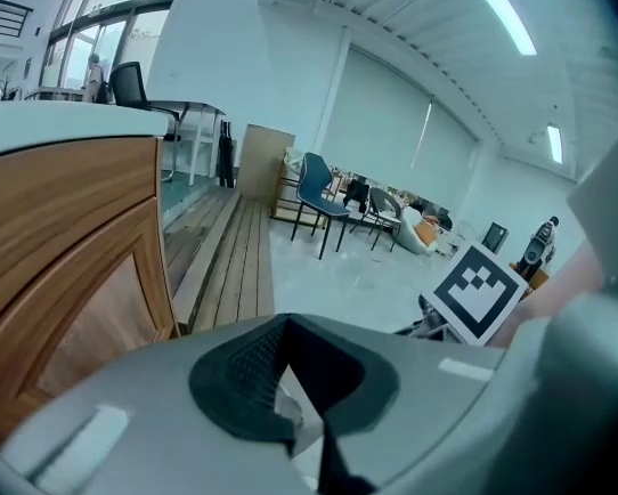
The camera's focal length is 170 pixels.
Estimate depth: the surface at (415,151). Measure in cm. Close to 248 cm.
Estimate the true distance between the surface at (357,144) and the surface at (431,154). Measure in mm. Straight line: 1606 mm.
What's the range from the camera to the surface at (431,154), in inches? Its depth is about 102 in.
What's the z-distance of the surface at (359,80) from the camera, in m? I'd say 1.72 m.
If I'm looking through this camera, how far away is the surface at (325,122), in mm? The depth is 1835 mm.
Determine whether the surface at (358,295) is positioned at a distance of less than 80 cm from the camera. no
